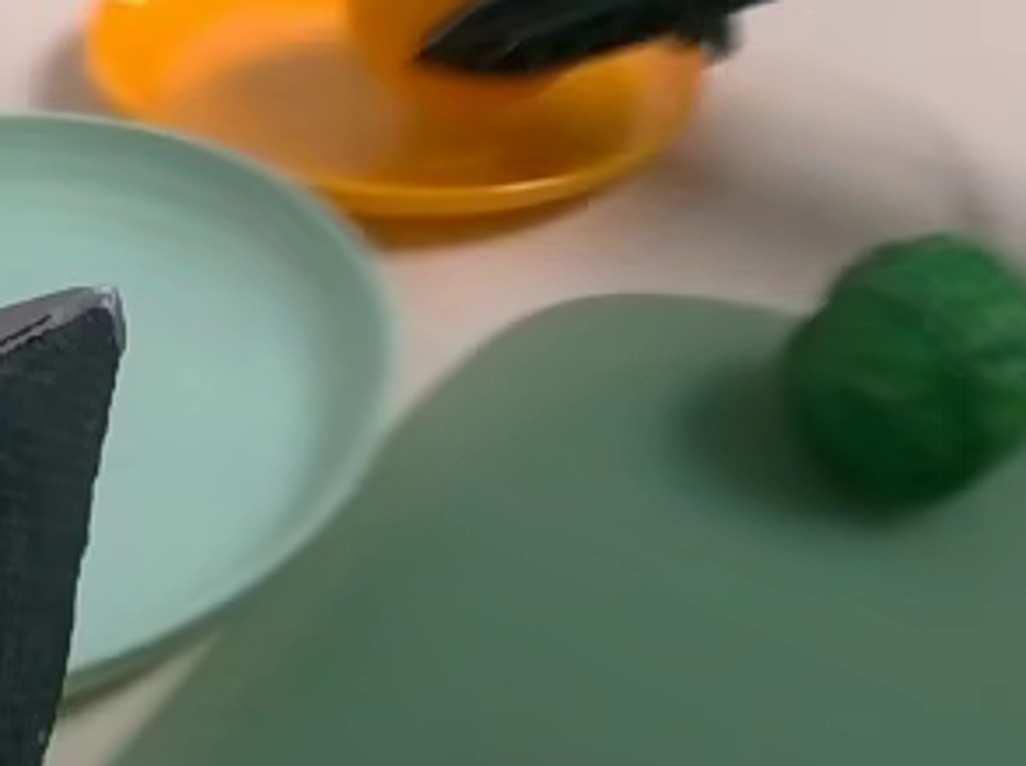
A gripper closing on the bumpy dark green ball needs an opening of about 5.7 centimetres.
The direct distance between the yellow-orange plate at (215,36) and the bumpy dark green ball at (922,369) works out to 28.0 centimetres.
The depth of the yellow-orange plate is 47.3 centimetres.
